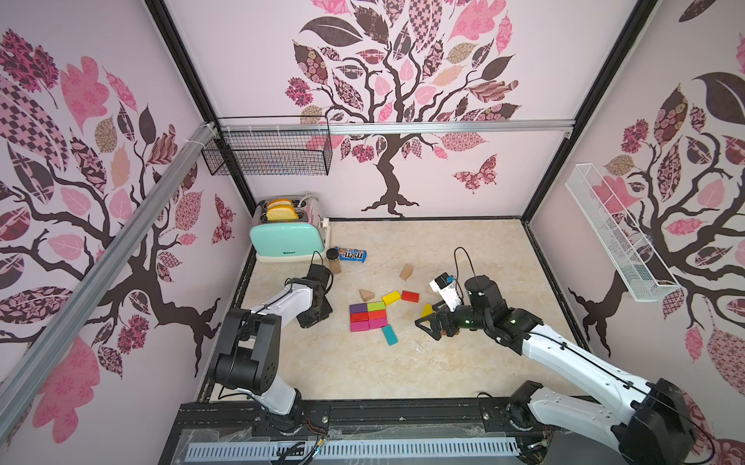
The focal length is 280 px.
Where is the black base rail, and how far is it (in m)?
(517, 418), 0.669 m
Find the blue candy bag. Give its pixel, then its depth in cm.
(347, 254), 110.0 cm
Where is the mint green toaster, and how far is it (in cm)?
(287, 227), 97.0 cm
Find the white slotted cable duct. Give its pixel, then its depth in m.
(506, 444), 0.716 m
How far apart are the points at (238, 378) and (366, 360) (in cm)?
46.7
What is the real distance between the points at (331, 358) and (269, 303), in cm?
39.8
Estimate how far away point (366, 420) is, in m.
0.762
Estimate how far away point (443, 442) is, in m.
0.722
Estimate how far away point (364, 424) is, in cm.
74.9
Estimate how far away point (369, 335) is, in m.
0.905
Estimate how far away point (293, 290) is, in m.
0.631
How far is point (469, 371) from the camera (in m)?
0.837
